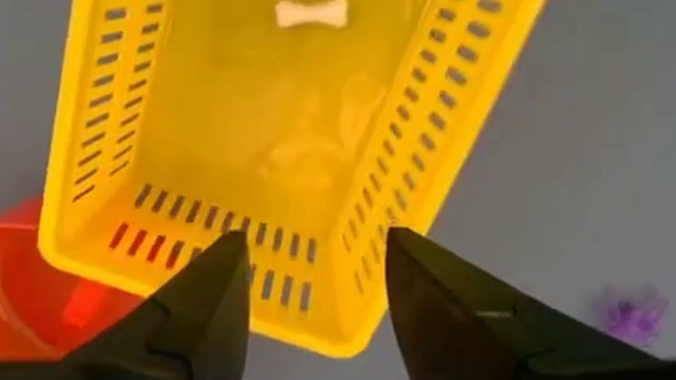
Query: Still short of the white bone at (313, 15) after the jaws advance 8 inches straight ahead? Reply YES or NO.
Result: NO
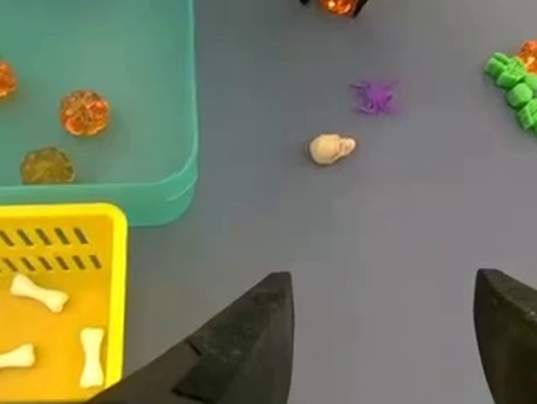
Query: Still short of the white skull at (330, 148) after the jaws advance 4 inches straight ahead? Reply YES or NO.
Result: YES
